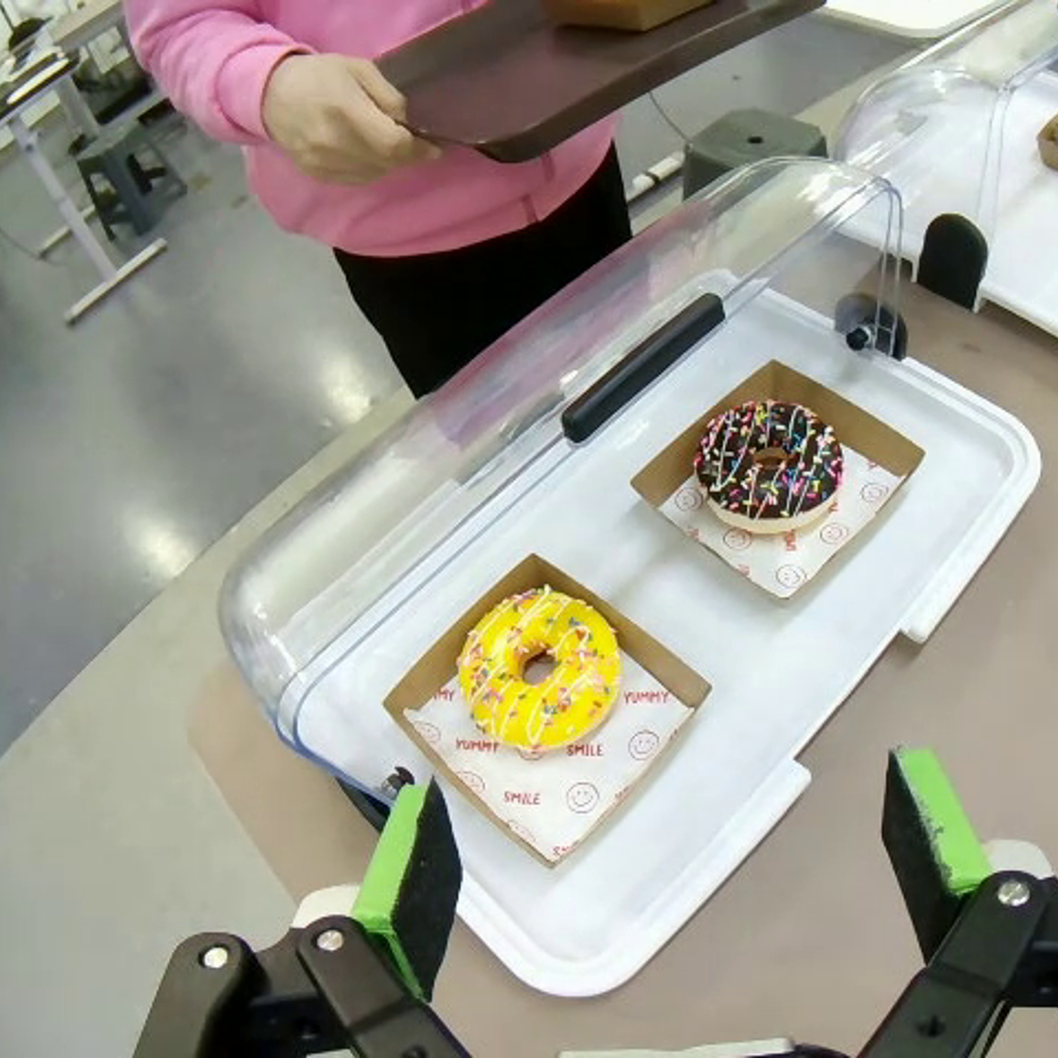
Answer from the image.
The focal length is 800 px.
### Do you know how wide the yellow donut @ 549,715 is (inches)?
3.5 inches

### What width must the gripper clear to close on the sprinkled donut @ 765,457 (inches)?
3.6 inches

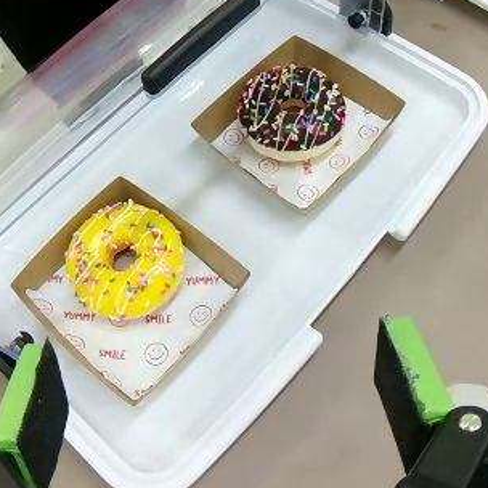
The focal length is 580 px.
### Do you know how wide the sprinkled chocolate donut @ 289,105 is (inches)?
3.6 inches

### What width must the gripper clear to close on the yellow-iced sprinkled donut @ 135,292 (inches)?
3.5 inches

